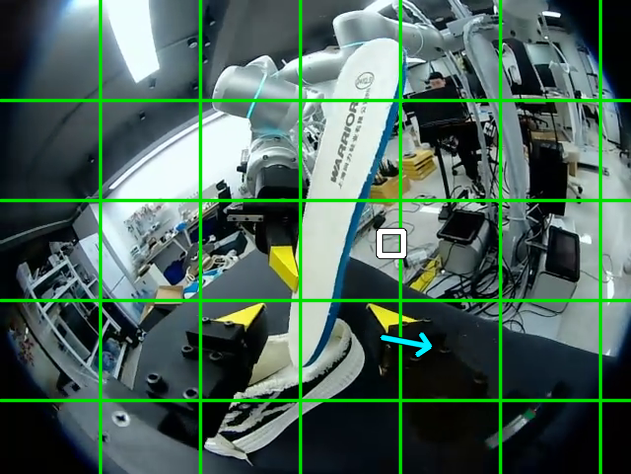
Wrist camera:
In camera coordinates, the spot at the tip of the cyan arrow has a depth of 0.2 ft.
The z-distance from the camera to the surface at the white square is 5.3 ft.
